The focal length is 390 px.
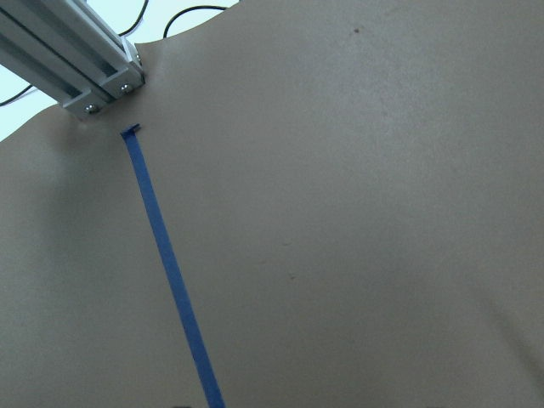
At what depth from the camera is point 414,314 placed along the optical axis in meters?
0.221

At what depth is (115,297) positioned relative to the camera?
273mm

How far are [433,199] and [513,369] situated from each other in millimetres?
98

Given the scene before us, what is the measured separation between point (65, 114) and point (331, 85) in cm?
22.3

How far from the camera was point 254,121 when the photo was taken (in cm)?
28.1

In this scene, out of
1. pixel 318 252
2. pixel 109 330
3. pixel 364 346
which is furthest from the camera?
pixel 109 330

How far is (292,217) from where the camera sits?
10.03 inches

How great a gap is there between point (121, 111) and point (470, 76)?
10.07 inches

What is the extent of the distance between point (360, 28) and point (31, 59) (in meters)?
0.226

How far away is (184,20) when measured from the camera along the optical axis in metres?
0.328

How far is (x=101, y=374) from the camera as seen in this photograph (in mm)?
260

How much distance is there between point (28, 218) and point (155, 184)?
112 mm

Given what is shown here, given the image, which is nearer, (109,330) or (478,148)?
(478,148)

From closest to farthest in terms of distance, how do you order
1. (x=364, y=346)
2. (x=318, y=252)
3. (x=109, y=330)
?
1. (x=364, y=346)
2. (x=318, y=252)
3. (x=109, y=330)

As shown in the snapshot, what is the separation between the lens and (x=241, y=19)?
30.8cm

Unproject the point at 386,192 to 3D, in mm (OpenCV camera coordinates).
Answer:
(70, -6, 243)

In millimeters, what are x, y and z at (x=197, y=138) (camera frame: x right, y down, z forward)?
(-56, -47, 290)

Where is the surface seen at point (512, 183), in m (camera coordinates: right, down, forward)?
(0.138, -0.011, 0.225)

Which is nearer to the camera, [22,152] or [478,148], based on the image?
[478,148]

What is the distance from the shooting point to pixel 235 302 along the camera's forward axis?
0.821 ft

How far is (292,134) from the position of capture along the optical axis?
27.0cm

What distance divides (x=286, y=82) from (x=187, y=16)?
116 millimetres
